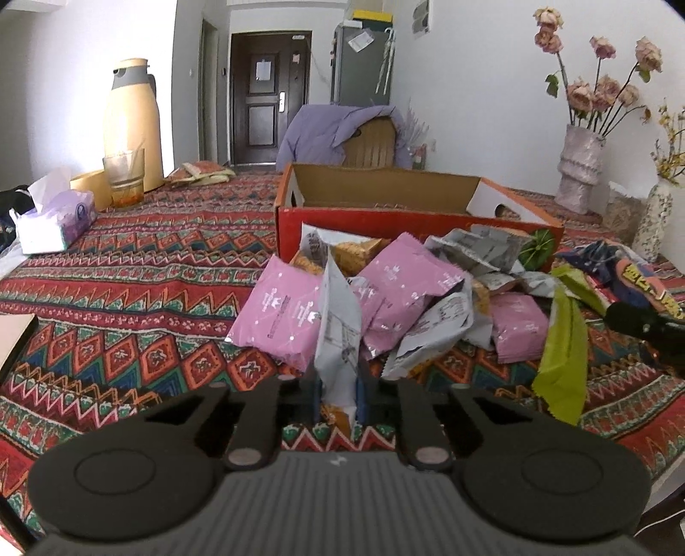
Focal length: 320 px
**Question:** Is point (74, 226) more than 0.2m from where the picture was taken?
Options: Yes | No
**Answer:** Yes

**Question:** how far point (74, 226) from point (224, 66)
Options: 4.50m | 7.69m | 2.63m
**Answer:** 4.50m

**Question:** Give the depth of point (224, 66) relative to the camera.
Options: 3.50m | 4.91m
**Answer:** 3.50m

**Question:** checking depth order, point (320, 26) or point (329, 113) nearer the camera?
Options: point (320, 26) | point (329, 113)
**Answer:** point (329, 113)

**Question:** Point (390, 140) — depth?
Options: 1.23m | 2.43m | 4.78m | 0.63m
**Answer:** 1.23m

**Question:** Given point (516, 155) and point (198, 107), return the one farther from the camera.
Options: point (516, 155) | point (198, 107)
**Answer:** point (198, 107)

